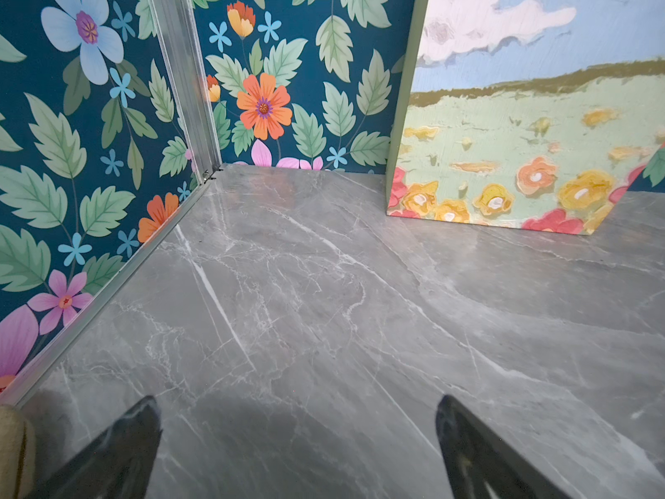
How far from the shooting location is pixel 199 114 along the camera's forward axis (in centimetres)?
41.6

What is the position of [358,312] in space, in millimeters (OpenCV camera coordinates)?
(20, 50, 237)

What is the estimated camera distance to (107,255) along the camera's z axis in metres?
0.31

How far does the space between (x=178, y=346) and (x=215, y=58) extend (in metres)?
0.39

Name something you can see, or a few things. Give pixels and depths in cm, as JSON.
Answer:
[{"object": "paper bag", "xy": [522, 129], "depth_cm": 27.5}]

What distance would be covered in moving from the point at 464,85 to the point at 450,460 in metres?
0.27

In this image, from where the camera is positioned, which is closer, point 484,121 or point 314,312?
point 314,312

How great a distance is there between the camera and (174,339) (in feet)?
0.68

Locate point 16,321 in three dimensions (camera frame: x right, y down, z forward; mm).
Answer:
(-285, 61, 217)

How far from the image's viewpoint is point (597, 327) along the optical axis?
242 millimetres

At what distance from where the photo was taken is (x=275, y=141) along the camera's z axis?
0.45m

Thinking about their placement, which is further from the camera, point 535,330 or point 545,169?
point 545,169

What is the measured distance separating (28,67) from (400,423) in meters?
0.40

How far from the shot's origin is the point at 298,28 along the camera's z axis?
0.36 meters

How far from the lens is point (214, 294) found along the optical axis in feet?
0.80

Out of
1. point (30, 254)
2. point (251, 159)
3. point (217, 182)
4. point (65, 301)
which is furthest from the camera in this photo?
point (251, 159)

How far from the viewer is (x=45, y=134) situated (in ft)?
0.76

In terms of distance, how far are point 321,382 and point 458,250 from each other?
0.19 m
